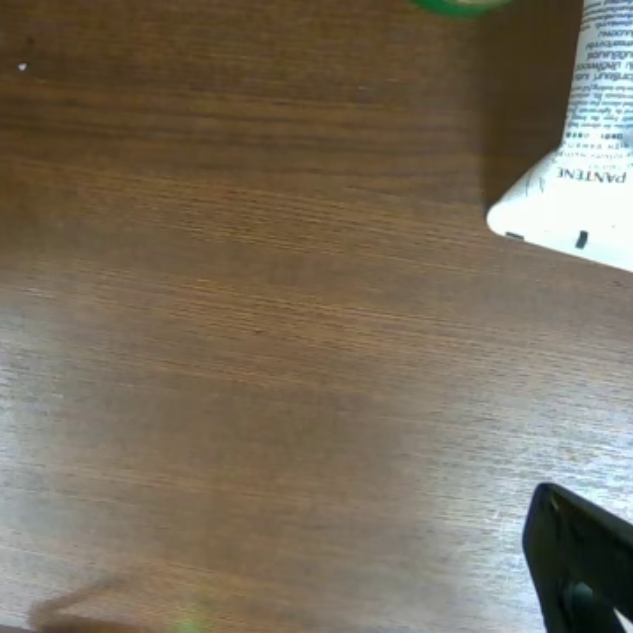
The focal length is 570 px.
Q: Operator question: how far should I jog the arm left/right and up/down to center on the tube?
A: Translate 127mm to the right and 20mm up.
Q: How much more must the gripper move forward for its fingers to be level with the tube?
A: Approx. 131mm.
